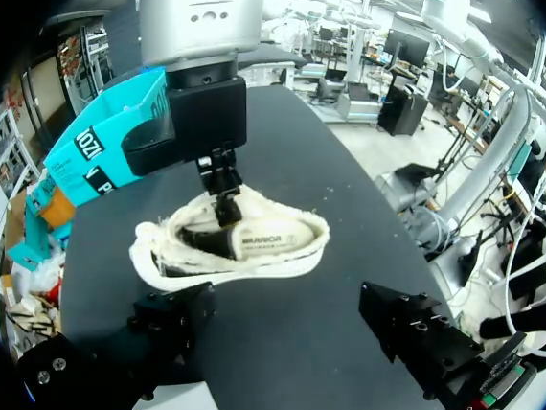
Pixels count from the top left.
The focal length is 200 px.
### How far from the camera would you say pixel <241, 243> is, in millimeters? Answer in JSON.
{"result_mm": 260}

### How far from the camera would you say pixel <365, 300> is, in millimeters? Answer in JSON.
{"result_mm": 89}

### From where this photo was taken, how far away is pixel <144, 193>, in millimeters? Answer in JSON.
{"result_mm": 345}

### Depth estimate for pixel <321, 235>, please. [millimeters] Answer in JSON.
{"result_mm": 244}

### Which is farther from the spot the photo was taken from, pixel <293, 231> or pixel <368, 110>? Answer in JSON.
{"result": "pixel <368, 110>"}

### Estimate the true distance between pixel <241, 243> and pixel <321, 235>. [millimeters] Answer in JSON.
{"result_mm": 103}

### Give me the direct distance from pixel <365, 300> to pixel <394, 76>. [millimeters] Answer in JSON.
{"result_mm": 2339}

### Tell me how far into the scene pixel <394, 76> sits, measured from the camera. [millimeters] Answer in JSON.
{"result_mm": 1518}

